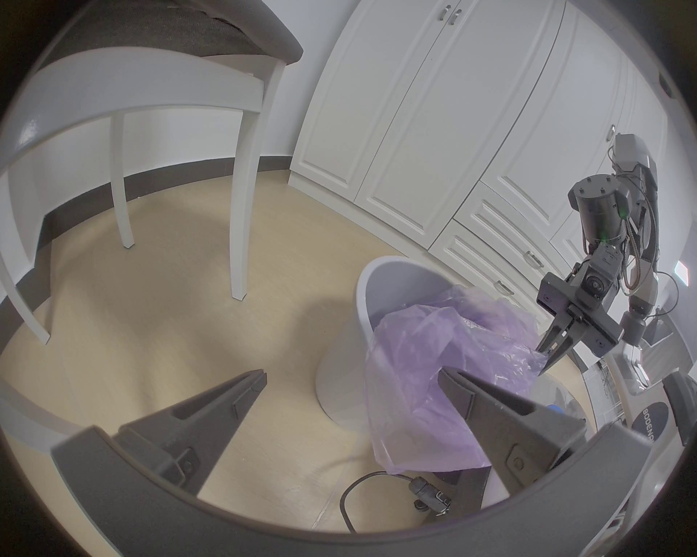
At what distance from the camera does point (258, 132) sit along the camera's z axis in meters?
0.181

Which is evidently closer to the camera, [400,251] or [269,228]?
[269,228]

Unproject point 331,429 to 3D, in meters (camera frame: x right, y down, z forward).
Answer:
(-0.029, 0.259, 0.273)

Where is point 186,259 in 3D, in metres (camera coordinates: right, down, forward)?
(-0.402, -0.050, 0.376)

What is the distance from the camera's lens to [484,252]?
0.680 metres

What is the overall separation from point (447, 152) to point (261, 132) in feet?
2.218

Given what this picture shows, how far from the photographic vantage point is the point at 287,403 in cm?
27.9

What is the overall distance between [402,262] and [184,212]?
0.682 metres

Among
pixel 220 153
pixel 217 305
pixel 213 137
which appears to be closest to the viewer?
pixel 217 305

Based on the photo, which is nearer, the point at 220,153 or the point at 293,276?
the point at 293,276

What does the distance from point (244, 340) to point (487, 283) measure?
3.060ft

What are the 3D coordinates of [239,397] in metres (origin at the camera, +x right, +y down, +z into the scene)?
(-0.047, 0.051, 0.066)

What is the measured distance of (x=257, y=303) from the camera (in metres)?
0.392

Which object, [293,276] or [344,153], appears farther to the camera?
[344,153]

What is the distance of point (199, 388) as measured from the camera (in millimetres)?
230

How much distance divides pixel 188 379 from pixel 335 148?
3.037 feet

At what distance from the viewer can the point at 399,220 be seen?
77.8 cm

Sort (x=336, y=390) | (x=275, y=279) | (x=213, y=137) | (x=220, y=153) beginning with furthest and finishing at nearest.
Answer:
1. (x=220, y=153)
2. (x=213, y=137)
3. (x=275, y=279)
4. (x=336, y=390)

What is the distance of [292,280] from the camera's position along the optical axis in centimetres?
48.1

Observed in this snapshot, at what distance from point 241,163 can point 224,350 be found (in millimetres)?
308

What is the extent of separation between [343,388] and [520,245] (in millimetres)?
842

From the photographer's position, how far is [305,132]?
0.738 metres

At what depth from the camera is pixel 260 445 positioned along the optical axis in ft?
0.699
